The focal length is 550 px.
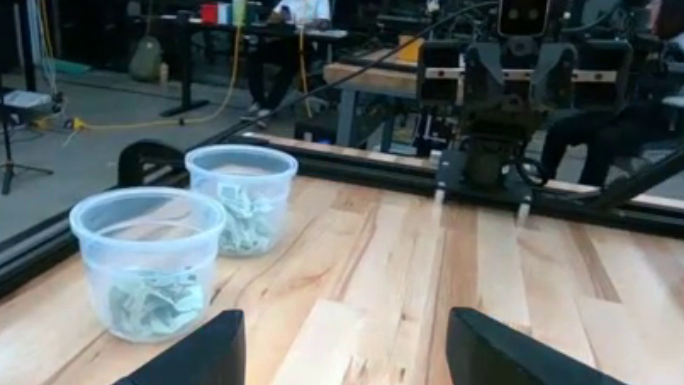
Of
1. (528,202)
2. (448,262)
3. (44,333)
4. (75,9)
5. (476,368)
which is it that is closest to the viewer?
(476,368)

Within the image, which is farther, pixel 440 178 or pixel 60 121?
pixel 60 121

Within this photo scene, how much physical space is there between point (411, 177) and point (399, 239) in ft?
0.611

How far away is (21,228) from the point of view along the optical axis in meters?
2.340

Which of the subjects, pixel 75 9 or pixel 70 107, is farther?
pixel 75 9

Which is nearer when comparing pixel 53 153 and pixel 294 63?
pixel 53 153

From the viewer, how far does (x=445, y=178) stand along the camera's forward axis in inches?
29.20

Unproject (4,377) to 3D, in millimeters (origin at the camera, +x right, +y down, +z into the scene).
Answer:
(-209, 114, 317)

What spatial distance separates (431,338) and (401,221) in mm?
247

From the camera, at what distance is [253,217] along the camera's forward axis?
502mm

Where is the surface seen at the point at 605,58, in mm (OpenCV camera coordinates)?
(236, -119, 522)

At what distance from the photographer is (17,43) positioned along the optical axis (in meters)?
3.934

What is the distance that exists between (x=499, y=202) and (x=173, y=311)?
0.483 m

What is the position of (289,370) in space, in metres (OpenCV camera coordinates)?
(-0.036, 0.121, 0.362)

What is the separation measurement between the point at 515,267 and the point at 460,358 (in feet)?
1.637

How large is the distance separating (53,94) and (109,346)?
4.392 metres

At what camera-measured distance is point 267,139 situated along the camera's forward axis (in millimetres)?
901

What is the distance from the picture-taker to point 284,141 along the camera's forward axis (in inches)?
35.58

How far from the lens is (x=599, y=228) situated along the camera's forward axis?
70.7 centimetres

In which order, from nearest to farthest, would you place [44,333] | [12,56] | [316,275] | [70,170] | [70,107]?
[44,333]
[316,275]
[70,170]
[12,56]
[70,107]

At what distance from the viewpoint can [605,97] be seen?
531mm

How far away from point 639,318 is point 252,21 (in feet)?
13.972

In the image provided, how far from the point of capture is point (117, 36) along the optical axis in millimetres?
5092
